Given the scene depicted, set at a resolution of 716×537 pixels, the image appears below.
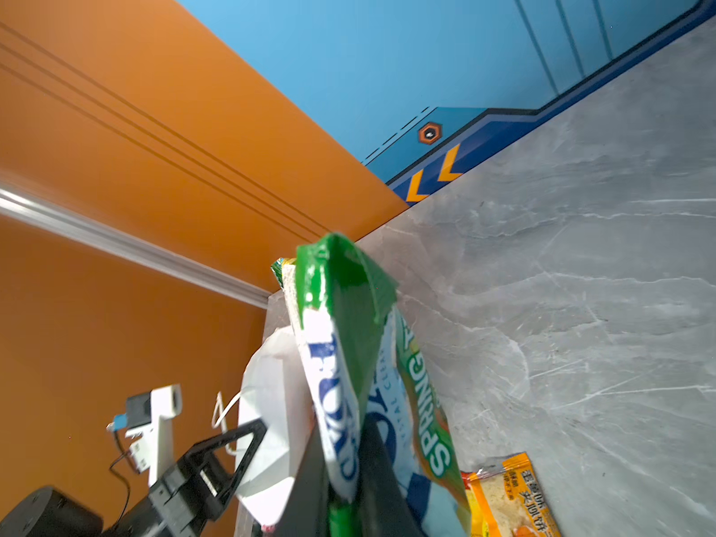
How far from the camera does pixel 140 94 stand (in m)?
0.493

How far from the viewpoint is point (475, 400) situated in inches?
17.69

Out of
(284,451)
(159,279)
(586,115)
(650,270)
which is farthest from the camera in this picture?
(159,279)

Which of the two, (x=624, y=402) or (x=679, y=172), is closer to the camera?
(x=624, y=402)

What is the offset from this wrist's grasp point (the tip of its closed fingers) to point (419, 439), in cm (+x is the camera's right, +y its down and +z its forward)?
(2.8, 1.2, 2.0)

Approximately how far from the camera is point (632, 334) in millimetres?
358

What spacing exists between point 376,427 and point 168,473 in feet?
0.982

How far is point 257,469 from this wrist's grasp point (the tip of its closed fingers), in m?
0.306

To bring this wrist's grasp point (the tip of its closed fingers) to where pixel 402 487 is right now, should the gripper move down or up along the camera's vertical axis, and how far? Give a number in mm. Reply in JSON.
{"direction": "down", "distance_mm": 18}

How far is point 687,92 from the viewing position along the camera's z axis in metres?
0.404

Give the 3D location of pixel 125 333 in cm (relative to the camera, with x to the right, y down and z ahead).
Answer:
(-58.5, 15.3, 73.7)

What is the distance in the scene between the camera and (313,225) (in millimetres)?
772

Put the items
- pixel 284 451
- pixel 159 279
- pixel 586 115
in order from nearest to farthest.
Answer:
pixel 284 451
pixel 586 115
pixel 159 279

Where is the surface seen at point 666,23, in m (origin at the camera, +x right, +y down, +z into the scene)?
(0.433, -0.323, 0.436)

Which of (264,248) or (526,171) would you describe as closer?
(526,171)

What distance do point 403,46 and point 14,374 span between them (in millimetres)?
925

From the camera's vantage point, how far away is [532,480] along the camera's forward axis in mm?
368

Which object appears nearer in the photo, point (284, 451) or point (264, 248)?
point (284, 451)

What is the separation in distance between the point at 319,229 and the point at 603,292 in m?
0.581

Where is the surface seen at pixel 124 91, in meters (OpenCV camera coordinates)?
(-0.398, -0.283, 0.487)

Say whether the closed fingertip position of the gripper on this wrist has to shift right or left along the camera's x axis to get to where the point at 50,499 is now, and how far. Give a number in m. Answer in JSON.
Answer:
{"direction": "left", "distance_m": 0.257}

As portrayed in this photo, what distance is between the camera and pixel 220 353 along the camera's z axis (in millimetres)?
892

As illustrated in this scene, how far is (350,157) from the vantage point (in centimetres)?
60.7

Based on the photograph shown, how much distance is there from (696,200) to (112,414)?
1067mm

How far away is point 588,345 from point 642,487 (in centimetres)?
13.2

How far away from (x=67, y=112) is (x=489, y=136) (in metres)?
0.773

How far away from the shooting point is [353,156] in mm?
605
